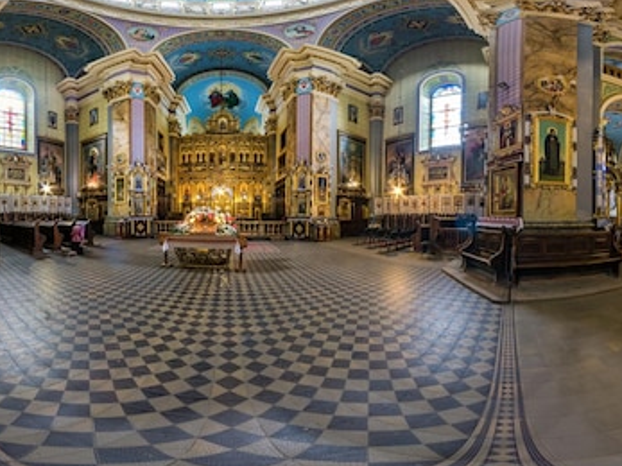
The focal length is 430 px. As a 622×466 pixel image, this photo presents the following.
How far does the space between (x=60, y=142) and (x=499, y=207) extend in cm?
1241

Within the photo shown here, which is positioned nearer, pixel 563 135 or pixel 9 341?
pixel 9 341

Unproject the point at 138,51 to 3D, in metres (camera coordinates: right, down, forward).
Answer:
(-2.37, -2.50, 5.47)

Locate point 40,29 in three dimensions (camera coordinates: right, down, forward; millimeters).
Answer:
(-4410, -3330, 6165)

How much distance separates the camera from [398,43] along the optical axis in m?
8.12

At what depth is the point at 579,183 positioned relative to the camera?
865 cm

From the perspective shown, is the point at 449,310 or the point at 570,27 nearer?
the point at 449,310

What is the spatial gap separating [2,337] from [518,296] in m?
4.90

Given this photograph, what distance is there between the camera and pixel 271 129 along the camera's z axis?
11.7 meters

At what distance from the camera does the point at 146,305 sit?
3.77 metres

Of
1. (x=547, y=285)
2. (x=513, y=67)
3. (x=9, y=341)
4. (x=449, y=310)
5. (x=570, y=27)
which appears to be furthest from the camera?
(x=513, y=67)

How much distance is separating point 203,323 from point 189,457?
5.78 ft

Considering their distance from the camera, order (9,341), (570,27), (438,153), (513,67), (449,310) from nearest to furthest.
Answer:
(9,341), (449,310), (570,27), (513,67), (438,153)

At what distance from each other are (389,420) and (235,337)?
49.4 inches

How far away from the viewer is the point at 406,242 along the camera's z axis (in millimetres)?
11135

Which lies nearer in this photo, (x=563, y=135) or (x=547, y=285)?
(x=547, y=285)

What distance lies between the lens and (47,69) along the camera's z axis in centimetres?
948

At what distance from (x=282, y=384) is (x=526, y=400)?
1224mm

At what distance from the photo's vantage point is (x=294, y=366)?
2.59 m

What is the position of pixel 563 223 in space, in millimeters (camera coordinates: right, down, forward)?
(4068, -187, 8228)

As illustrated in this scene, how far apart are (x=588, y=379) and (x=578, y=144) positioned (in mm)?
7012

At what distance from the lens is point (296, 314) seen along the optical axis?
3714 mm

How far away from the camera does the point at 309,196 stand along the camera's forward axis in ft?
31.3
